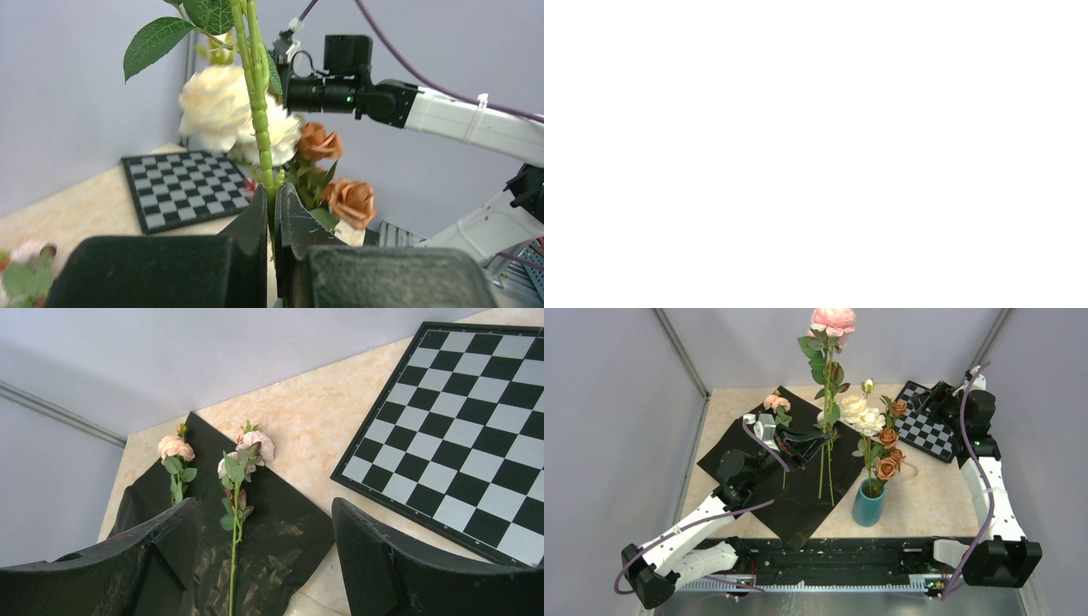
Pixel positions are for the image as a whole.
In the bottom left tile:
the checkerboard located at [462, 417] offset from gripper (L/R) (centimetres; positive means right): 27.1
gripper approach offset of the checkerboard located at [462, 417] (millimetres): 217
